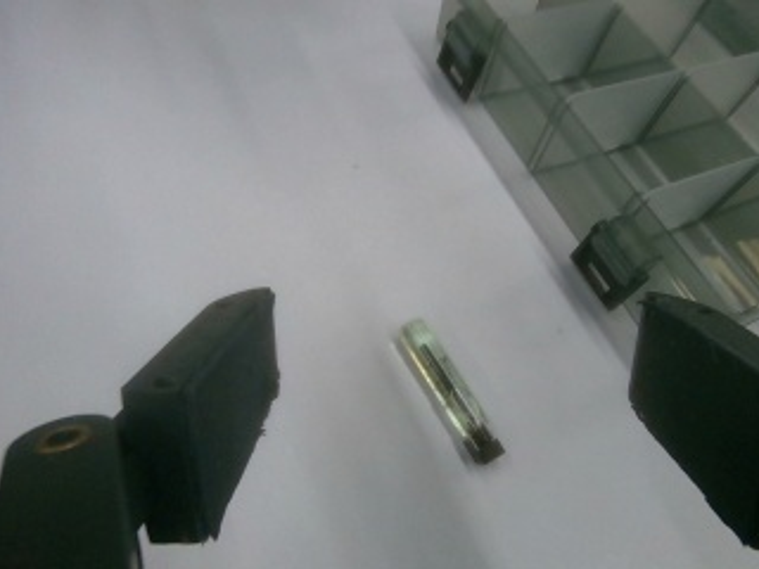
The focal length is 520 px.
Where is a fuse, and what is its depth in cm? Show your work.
Pixel: (451, 390)
Edges: (406, 325), (489, 461)
Size in the image = √((489 − 406)² + (461 − 325)²) = 159 px
Physical size ≈ 5.2 cm
Distance = focal length × physical size ÷ size in the image = 520 × 5.2 ÷ 159 = 17.0 cm
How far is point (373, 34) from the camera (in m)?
0.26
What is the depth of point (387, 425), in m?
0.17
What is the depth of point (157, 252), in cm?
18.2
